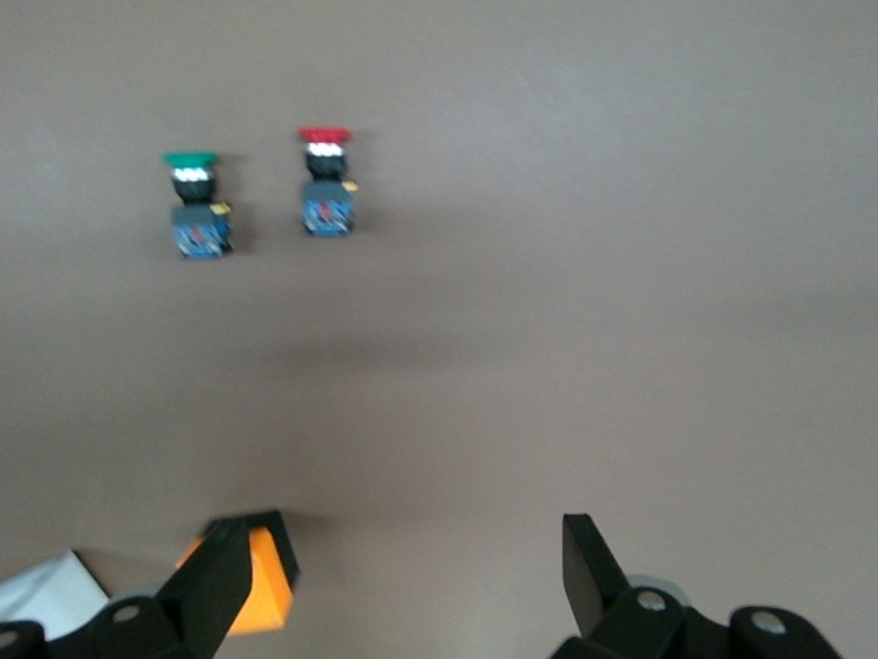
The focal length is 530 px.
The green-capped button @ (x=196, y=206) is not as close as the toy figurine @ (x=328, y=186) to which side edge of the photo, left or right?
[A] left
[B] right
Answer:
[B]
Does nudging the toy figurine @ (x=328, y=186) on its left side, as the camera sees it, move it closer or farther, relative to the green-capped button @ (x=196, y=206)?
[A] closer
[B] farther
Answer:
[B]
